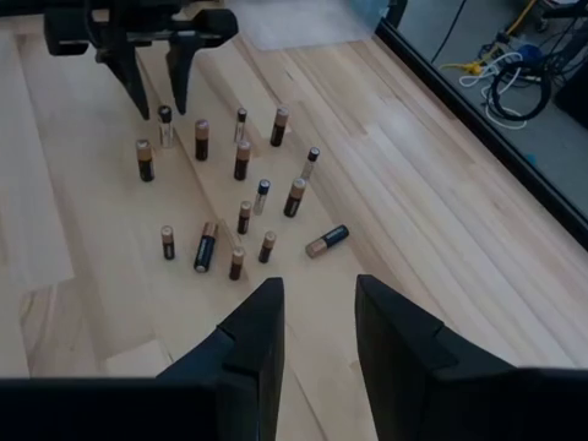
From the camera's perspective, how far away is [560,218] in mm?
496

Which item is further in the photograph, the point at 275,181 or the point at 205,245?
the point at 275,181

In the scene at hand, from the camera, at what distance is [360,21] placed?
2.185ft

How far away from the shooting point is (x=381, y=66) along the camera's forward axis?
2.017ft

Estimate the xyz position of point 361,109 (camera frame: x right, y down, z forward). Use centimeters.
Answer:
(9.1, -15.0, 54.4)

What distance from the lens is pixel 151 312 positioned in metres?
0.327

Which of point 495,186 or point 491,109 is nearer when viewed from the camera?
point 495,186

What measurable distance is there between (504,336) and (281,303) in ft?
1.235

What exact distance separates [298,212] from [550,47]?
2.859 metres

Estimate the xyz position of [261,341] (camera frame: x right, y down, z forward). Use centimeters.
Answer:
(-0.6, 2.1, 6.8)

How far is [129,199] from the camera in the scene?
38.6 cm

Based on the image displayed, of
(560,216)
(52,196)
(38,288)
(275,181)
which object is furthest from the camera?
(560,216)

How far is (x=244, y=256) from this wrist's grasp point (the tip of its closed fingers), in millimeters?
238

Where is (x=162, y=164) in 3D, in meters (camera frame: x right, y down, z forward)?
(-0.141, -0.059, 0.419)

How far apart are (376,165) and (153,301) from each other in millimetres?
300

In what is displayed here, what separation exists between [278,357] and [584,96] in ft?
8.607

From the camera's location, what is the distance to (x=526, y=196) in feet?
1.683

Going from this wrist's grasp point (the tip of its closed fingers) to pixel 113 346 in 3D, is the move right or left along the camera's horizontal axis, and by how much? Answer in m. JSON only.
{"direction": "left", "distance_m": 0.148}

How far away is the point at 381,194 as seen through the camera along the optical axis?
0.461 meters

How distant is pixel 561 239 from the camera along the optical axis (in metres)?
0.482

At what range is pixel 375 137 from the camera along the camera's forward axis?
20.33 inches

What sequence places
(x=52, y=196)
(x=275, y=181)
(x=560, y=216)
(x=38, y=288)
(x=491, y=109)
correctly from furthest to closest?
(x=491, y=109) > (x=560, y=216) > (x=275, y=181) > (x=52, y=196) > (x=38, y=288)

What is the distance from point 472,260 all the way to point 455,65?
2.158 meters

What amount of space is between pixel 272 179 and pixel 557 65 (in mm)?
2578

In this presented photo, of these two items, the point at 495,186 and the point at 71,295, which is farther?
the point at 495,186

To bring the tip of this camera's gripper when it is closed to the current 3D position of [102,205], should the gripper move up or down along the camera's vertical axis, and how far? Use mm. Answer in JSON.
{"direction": "up", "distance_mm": 34}

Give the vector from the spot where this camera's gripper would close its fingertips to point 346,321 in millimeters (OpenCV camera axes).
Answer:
(41, 72, 252)
